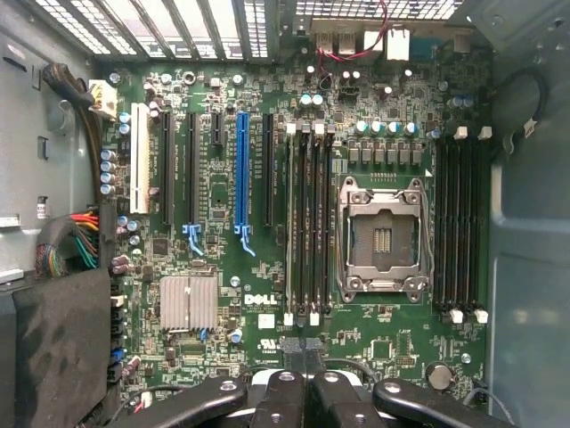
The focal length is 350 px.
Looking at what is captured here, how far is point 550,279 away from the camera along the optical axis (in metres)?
0.23

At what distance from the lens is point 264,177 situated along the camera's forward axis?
285 mm

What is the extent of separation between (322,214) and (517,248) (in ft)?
0.49

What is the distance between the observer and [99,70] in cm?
28.3

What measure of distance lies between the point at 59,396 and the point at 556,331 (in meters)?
0.31

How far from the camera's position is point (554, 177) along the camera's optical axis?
230 mm

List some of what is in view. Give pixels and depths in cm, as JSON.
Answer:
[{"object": "silver CPU socket", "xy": [383, 236], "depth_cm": 29.0}, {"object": "heatsink", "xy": [189, 303], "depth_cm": 28.0}]

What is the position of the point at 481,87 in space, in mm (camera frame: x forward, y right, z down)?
(293, 166, -110)

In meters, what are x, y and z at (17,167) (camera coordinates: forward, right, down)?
(0.205, -0.158, -0.030)

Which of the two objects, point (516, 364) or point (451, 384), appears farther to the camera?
point (451, 384)

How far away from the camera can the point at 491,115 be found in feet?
0.96

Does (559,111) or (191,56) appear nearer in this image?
(559,111)

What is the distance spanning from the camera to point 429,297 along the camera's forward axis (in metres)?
0.29

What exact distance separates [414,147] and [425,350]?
171 millimetres

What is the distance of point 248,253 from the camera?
0.29 meters

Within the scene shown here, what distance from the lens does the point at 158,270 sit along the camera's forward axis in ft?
0.94

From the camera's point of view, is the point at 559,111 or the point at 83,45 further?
the point at 83,45

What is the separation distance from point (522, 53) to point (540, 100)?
0.126ft
